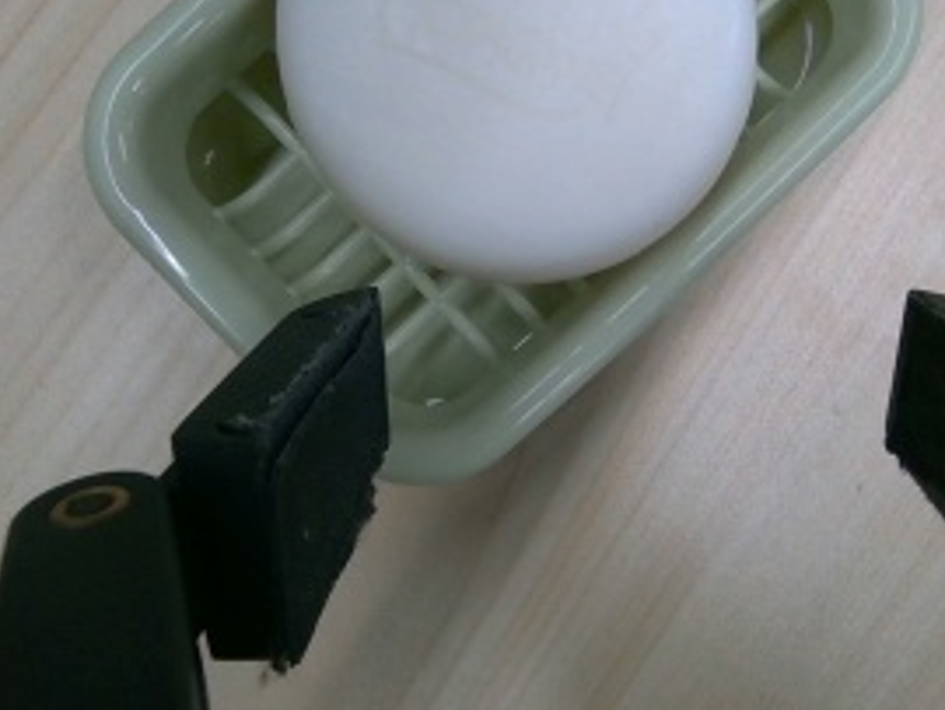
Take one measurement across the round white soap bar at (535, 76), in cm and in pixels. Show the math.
True size ≈ 6.0 cm
Edges: (285, 76), (750, 76)
Apparent size = 750 − 285 = 465 px
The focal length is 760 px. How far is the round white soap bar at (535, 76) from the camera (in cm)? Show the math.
Depth = focal length × true size / apparent size = 760 × 6.0 / 465 = 9.8 cm
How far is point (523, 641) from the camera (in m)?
0.15
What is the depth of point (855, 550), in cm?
15.6
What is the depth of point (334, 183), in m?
0.10
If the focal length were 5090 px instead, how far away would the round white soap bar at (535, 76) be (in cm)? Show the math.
Depth = focal length × true size / apparent size = 5090 × 6.0 / 465 = 65.7 cm
